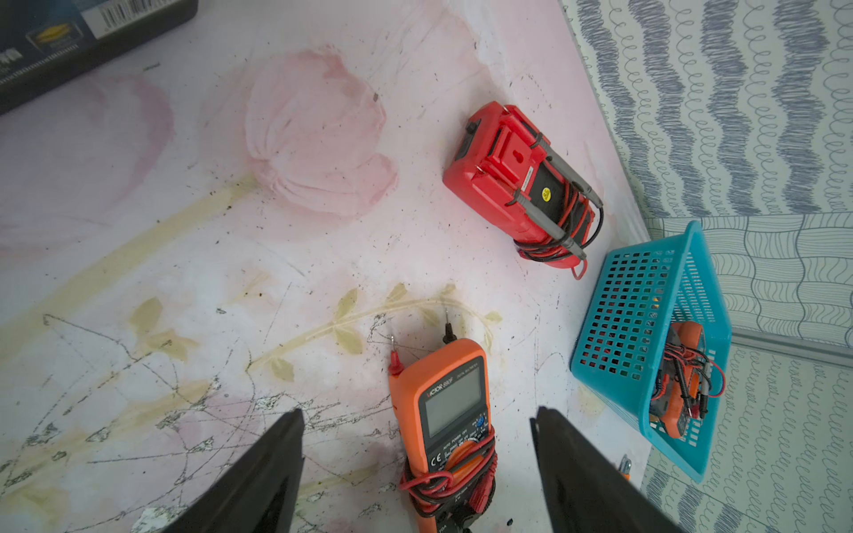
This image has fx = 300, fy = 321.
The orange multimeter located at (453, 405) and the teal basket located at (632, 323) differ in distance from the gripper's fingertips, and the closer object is the orange multimeter.
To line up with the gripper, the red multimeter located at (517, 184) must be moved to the left in this image.
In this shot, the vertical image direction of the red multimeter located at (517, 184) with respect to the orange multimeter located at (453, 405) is up.
